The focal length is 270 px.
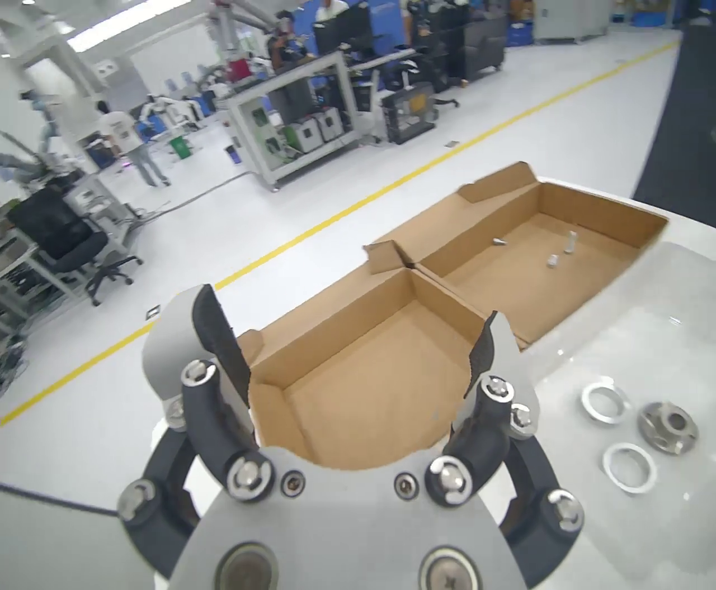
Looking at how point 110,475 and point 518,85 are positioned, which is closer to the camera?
point 110,475

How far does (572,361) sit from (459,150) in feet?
8.49

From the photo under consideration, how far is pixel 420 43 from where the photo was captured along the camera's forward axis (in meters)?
3.17

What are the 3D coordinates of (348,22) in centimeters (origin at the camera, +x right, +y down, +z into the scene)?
(0.3, -253.3, 229.1)

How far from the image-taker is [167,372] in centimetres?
7.5

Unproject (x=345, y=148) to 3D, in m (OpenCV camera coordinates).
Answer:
(-0.034, -1.777, 3.123)

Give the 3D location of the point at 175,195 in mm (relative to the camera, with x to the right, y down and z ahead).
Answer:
(-2488, -1484, 3757)

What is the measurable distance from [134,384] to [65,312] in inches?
71.55

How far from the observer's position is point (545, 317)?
0.39 meters

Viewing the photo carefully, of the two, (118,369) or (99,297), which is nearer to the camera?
(118,369)

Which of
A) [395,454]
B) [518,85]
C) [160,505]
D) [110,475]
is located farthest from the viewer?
[518,85]

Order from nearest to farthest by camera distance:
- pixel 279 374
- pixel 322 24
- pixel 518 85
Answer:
pixel 279 374, pixel 322 24, pixel 518 85

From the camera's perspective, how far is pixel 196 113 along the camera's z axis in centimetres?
560.9

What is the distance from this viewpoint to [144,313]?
6.831ft

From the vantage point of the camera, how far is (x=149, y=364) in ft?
0.24

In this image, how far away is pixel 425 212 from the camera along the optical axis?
70.1 centimetres

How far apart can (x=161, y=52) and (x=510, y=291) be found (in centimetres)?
745.0

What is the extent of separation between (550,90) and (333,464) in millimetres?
4123

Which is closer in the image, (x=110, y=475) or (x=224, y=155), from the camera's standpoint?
(x=110, y=475)

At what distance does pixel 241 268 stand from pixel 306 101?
2274 mm

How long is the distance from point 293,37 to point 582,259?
11.312 feet

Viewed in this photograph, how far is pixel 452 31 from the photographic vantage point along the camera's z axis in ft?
9.82

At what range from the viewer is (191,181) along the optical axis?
3.98 metres
